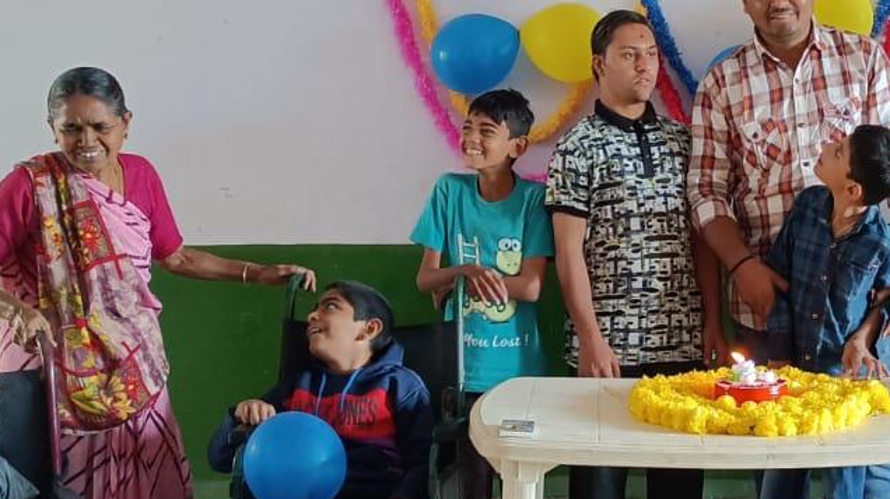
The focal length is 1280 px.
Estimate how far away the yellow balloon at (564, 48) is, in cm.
353.3
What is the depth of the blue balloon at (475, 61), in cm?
349.4
